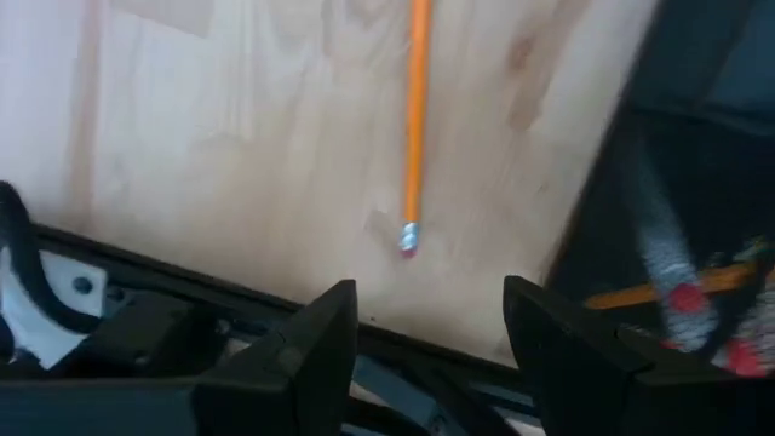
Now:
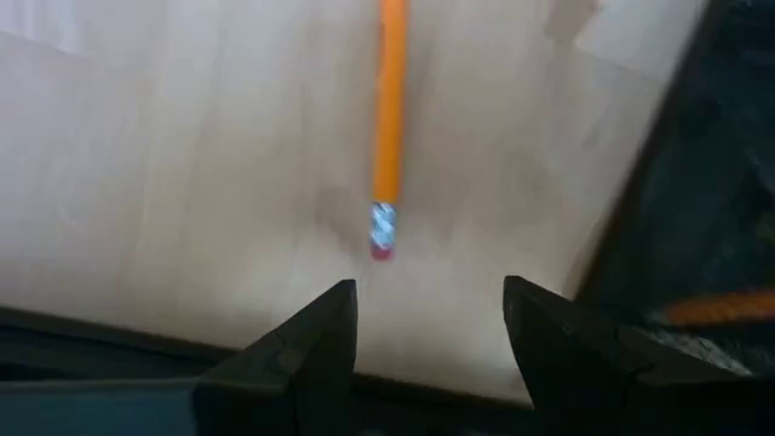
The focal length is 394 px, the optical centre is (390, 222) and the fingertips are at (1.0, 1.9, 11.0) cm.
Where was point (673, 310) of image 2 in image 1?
[593, 301]
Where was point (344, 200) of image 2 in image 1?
[386, 220]
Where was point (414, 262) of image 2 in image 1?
[430, 260]
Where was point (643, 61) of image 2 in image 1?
[574, 144]
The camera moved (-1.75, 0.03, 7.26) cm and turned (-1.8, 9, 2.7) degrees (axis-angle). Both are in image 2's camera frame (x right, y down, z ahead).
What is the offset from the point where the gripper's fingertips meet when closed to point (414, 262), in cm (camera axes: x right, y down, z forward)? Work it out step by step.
Match in image 1: (430, 260)
Lens distortion: small
Without the rotation = (430, 260) rotated by (1.8, -9, -2.7) degrees = (369, 247)
Shift in x = 369 - 414 = -45 px
Pixels from centre = 369 - 390 = -21 px
Depth = (focal length * move right - pixels from centre * move ahead) / shift = (394 * (-1.75) - (-21) * 7.26) / (-45) = (-689.5 - (-152.46)) / (-45) = -537.04 / (-45) = 11.9 cm
Right of the camera = (x - centre x) * depth / focal length = (414 - 390) * 11.9 / 394 = 0.7 cm
Down from the camera = (y - centre y) * depth / focal length = (262 - 222) * 11.9 / 394 = 1.2 cm
Offset = (right, down, depth) - fingertips = (0.7, 1.2, 11.9) - (1.0, 1.9, 11.0) = (-0.3, -0.7, 0.9) cm
Is that point where the fingertips would close? maybe
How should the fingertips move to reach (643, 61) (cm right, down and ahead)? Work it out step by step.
Match in image 1: (574, 144)
Lens distortion: small
Without the rotation = (574, 144) rotated by (1.8, -9, -2.7) degrees = (500, 129)
Shift in x = 500 - 643 = -143 px
Pixels from centre = 500 - 390 = 110 px
Depth = (focal length * move right - pixels from centre * move ahead) / shift = (394 * (-1.75) - 110 * 7.26) / (-143) = (-689.5 - 798.6) / (-143) = -1488.1 / (-143) = 10.4 cm
Right of the camera = (x - centre x) * depth / focal length = (643 - 390) * 10.4 / 394 = 6.7 cm
Down from the camera = (y - centre y) * depth / focal length = (61 - 222) * 10.4 / 394 = -4.2 cm
Offset = (right, down, depth) - fingertips = (6.7, -4.2, 10.4) - (1.0, 1.9, 11.0) = (5.7, -6.1, -0.6) cm
Is that point where the fingertips would close? no
